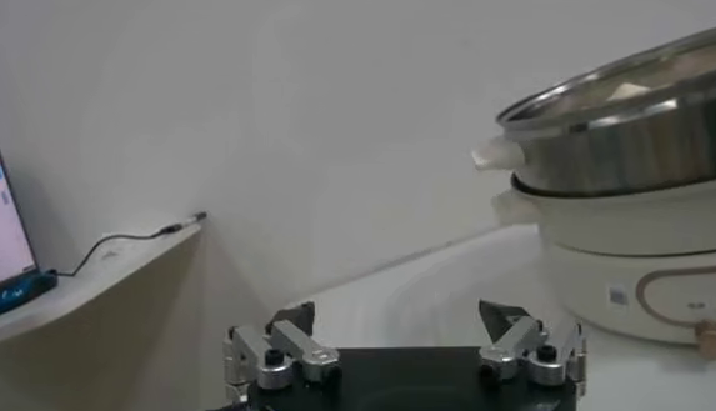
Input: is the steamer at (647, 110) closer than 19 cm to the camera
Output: nope
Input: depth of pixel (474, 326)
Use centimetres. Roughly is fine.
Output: 49 cm
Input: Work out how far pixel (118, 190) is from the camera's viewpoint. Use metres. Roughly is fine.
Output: 0.79 m
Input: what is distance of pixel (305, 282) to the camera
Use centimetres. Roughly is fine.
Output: 81 cm
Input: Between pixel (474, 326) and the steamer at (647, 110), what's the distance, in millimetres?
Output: 306 mm
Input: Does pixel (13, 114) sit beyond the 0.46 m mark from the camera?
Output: yep
